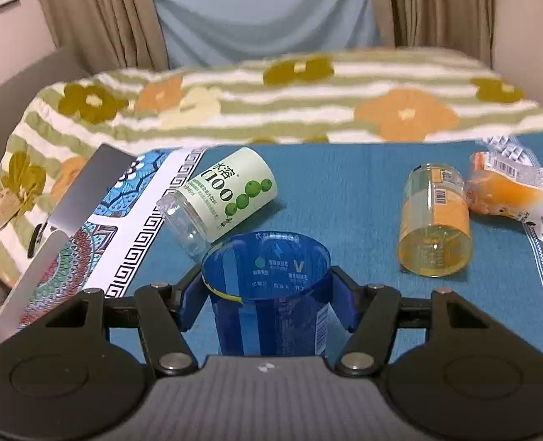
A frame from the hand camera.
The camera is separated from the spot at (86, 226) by 361 mm.
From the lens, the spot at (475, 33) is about 984 mm away.
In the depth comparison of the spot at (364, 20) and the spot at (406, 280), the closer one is the spot at (406, 280).
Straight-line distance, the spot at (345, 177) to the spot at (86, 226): 336 mm.
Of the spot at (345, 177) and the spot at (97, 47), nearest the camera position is the spot at (345, 177).
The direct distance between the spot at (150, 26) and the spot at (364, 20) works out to 1094 mm.
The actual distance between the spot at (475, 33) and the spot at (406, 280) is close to 1423 mm.
